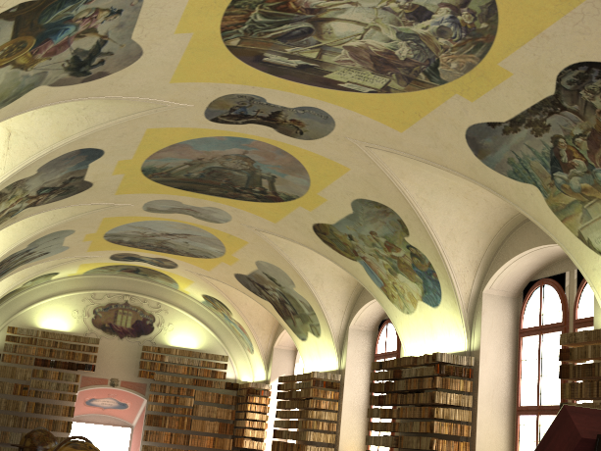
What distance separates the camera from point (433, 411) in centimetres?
1808

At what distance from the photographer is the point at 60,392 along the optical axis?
3268 cm

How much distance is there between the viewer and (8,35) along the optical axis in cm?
1007

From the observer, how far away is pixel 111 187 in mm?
20770

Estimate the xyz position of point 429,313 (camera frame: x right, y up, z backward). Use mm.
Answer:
(3008, -2041, -20334)

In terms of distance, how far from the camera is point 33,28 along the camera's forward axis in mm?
10354

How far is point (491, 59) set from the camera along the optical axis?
12531mm

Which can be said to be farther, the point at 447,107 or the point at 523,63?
the point at 447,107

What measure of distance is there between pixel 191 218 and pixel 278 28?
1225 centimetres

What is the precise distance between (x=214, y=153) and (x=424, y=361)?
6.39 m

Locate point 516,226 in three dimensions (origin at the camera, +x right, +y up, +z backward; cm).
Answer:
(446, -3, -1811)

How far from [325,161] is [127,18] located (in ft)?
23.7

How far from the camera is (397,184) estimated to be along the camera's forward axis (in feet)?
57.6

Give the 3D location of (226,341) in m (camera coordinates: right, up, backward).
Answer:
(-2.98, -4.70, -35.12)

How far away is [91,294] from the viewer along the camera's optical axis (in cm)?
3377

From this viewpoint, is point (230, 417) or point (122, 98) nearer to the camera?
point (122, 98)

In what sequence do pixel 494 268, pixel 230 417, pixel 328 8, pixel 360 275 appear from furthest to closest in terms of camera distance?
1. pixel 230 417
2. pixel 360 275
3. pixel 494 268
4. pixel 328 8

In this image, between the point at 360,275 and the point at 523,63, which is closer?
the point at 523,63

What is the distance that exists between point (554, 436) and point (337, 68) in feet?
31.2

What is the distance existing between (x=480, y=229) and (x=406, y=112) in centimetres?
448

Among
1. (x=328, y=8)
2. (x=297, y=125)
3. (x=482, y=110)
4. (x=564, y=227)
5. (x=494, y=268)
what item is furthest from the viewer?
(x=494, y=268)

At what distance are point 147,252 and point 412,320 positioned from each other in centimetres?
1156

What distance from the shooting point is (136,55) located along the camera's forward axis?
1284 centimetres
